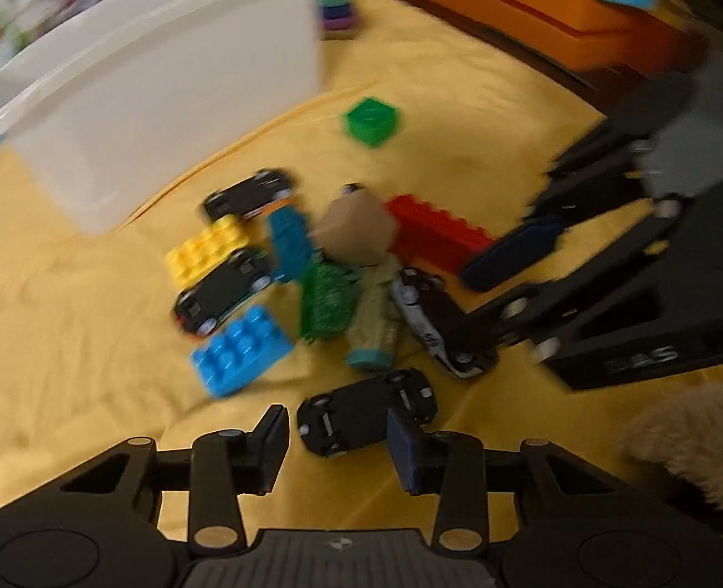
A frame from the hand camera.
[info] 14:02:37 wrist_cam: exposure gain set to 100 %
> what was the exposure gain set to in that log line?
the exposure gain was set to 100 %.
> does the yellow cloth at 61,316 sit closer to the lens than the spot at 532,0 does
yes
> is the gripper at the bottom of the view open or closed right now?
it's open
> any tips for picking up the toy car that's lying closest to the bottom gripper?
grip it gently across its narrow sides and lift it straight up so the wheels don't snag on the cloth.
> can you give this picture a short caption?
robot grippers over scattered toys
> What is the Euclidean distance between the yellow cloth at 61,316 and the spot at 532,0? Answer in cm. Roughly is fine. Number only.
54
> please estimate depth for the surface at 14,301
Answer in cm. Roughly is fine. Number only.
21
